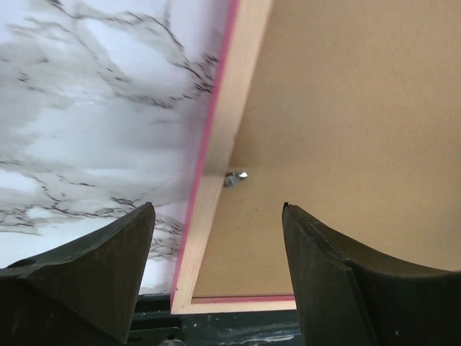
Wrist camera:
Counting only the direction the gripper points, the brown backing board at column 349, row 136 is ahead of the jaw tips by 63mm.
Centering the tool tip on the brown backing board at column 349, row 136 calls for a sideways translation of 87mm right.
